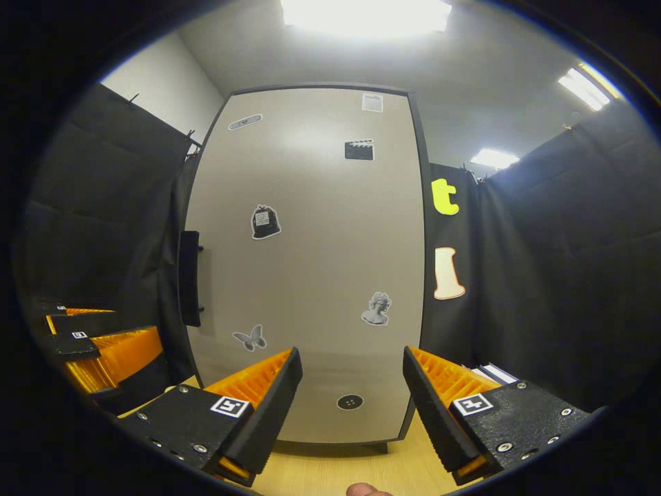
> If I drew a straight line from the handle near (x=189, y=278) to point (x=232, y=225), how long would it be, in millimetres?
102 mm
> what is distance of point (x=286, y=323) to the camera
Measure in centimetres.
26.6 cm
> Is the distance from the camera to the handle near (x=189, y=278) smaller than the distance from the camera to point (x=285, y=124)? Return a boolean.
true
